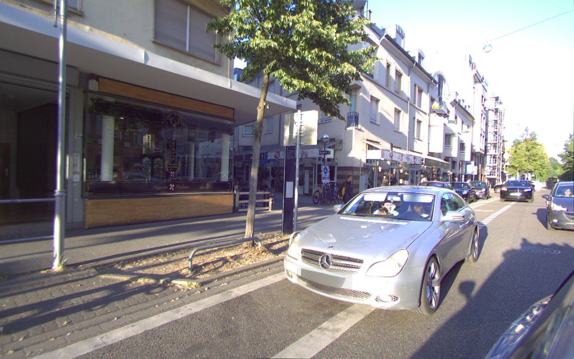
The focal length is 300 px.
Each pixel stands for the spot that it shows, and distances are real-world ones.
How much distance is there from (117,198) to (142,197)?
0.61 metres

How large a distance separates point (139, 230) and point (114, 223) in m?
0.91

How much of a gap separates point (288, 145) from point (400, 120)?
701 inches

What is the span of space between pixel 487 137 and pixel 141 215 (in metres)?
62.6

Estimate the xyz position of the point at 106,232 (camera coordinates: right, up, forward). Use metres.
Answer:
(-4.07, -1.26, 6.85)

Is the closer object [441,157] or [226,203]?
[226,203]

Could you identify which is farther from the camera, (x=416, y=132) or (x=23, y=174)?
(x=416, y=132)

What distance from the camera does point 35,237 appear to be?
618 centimetres

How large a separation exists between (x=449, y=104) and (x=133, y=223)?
3522 cm

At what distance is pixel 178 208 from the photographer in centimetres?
897

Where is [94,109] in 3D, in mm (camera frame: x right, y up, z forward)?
(-4619, 1555, 7244)

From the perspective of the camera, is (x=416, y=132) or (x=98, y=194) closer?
(x=98, y=194)

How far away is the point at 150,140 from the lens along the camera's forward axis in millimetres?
17812

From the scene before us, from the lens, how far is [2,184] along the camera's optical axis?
410 inches

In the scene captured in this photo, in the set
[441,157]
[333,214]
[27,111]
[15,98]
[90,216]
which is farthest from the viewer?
[441,157]

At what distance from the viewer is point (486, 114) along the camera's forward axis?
46.6m

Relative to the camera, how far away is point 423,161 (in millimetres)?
22557

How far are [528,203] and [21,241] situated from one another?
82.1ft

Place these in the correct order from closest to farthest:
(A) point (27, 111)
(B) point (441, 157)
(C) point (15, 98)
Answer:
(C) point (15, 98), (A) point (27, 111), (B) point (441, 157)

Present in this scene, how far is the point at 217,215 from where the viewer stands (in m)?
9.87

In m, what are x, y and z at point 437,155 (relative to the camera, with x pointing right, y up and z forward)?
(15.72, 2.04, 30.19)

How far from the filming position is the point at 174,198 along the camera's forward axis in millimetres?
8883

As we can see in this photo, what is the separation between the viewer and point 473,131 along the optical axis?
145 feet
